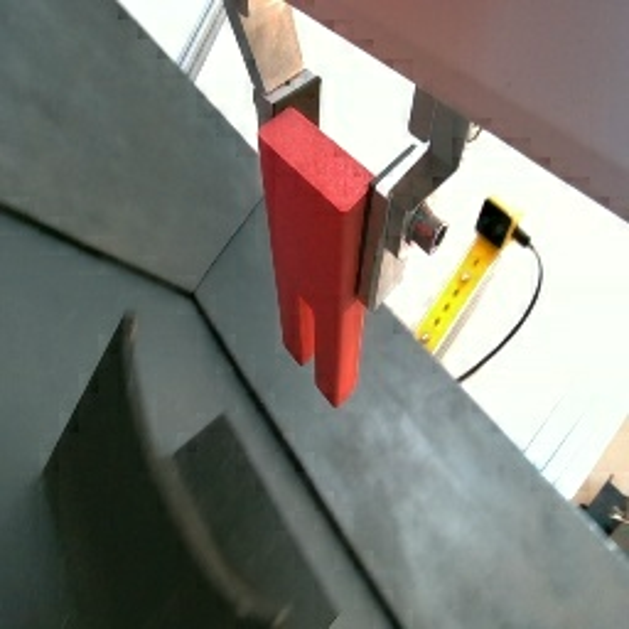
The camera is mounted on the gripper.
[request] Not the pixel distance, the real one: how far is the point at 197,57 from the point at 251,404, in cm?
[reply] 78.7 centimeters
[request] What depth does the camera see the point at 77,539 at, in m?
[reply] 0.165 meters
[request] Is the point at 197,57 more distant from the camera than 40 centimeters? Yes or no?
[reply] Yes
